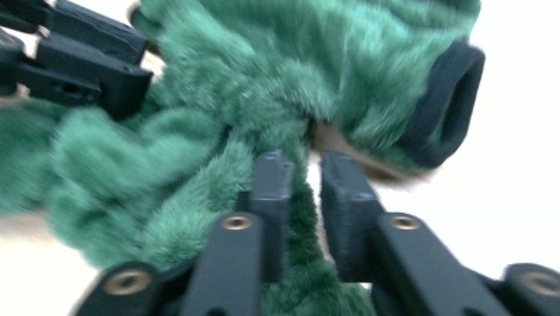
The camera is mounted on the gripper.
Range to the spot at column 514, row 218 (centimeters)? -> Roughly 11.6 cm.
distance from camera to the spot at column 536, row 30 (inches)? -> Its depth is about 6.3 in.
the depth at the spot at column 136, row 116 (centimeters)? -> The camera is 12.9 cm from the spot at column 136, row 116.
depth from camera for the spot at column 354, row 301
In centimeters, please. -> Around 8.1 cm.
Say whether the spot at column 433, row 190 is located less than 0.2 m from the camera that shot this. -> Yes
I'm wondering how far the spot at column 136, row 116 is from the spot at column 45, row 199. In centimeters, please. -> Around 4.6 cm, point to point.
